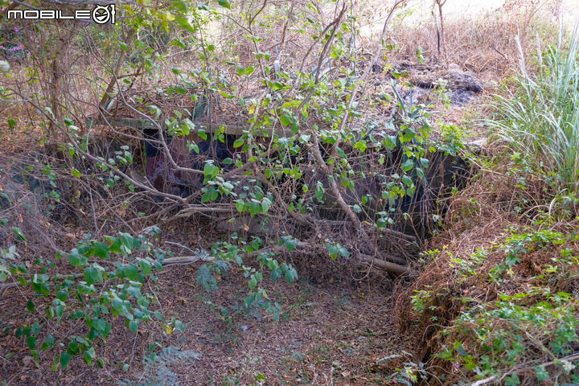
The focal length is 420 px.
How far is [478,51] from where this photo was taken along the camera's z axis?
6117 millimetres

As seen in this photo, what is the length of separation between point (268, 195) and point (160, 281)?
155 cm

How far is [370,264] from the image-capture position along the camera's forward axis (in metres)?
4.18

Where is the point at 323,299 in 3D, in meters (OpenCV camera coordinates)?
(0.33, 1.04, 4.15)

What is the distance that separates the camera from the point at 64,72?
396 cm

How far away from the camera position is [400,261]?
14.2ft

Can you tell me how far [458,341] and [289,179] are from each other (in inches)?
78.8

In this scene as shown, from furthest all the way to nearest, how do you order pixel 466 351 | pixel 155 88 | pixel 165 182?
1. pixel 165 182
2. pixel 155 88
3. pixel 466 351

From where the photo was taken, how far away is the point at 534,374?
1777 mm

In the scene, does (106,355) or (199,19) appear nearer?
(106,355)

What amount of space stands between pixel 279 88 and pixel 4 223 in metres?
2.01

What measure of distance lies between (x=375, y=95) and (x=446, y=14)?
3.59 meters

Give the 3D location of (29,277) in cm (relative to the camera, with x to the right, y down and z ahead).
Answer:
(-201, 65, 327)

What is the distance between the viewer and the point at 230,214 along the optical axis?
14.0 ft

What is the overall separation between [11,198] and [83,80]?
1619mm

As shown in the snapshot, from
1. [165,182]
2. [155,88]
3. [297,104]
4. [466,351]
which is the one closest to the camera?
[466,351]

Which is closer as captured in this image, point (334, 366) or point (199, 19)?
point (334, 366)

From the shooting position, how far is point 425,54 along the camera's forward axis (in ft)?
20.4

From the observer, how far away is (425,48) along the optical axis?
6367mm

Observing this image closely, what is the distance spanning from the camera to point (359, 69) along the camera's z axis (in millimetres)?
4219

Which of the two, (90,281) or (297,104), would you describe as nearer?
(90,281)

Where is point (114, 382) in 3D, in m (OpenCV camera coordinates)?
(-1.28, 1.38, 3.09)

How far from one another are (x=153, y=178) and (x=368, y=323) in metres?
2.92
